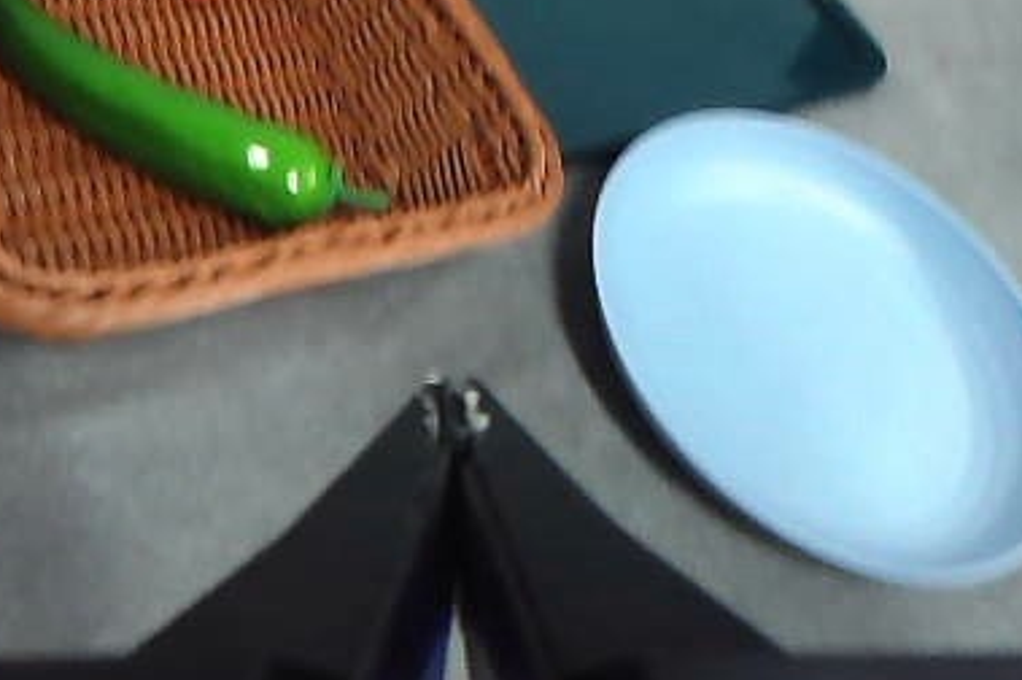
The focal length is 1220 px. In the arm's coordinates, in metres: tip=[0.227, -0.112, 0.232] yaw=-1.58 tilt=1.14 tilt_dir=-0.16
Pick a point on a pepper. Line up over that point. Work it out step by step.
Pepper: pixel (133, 111)
Where the gripper would land: below the picture
Gap right in the picture ≈ -0.049 m
Gap up in the picture ≈ 0.209 m
Picture right, in the arm's axes = (cos(yaw), sin(yaw)) = (cos(-1.58), sin(-1.58)) = (-0.009, -1.000)
Picture up, in the arm's axes = (-sin(yaw), cos(yaw)) = (1.000, -0.009)
Move = gap right × picture right + gap up × picture up = -0.049 × (-0.009, -1.000) + 0.209 × (1.000, -0.009) = (0.209, 0.047) m
Goal = tip + move = (0.227, -0.112) + (0.209, 0.047) = (0.436, -0.065) m
Length of the move = √(0.209² + 0.047²) = 0.214 m
Lined up to begin with (within 0.02 m)? 0.214 ≥ 0.02, so no
